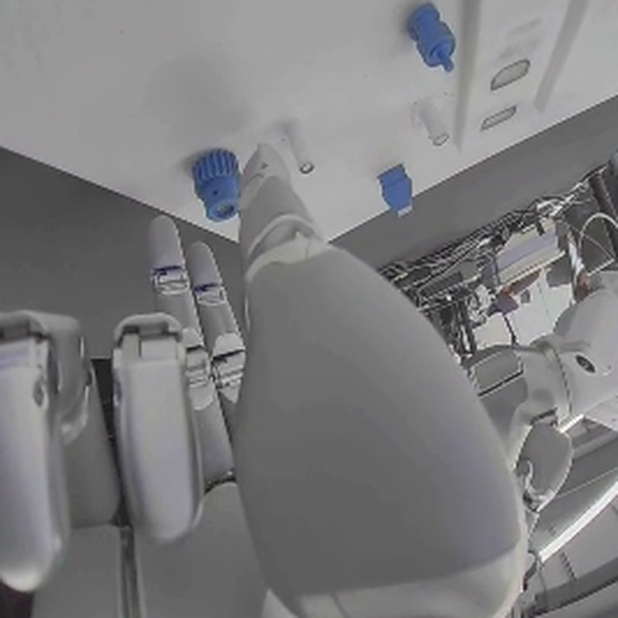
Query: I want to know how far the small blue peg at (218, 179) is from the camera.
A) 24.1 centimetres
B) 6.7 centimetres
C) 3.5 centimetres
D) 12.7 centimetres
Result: D
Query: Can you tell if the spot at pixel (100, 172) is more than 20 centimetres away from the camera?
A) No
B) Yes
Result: A
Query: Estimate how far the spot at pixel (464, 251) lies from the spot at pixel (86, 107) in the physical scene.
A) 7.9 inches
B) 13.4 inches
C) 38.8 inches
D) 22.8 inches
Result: D
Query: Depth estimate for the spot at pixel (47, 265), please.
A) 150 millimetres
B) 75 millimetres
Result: A
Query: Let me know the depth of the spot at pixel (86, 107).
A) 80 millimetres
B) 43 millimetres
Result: A
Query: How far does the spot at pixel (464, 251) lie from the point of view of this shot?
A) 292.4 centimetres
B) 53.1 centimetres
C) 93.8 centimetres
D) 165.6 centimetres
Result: B
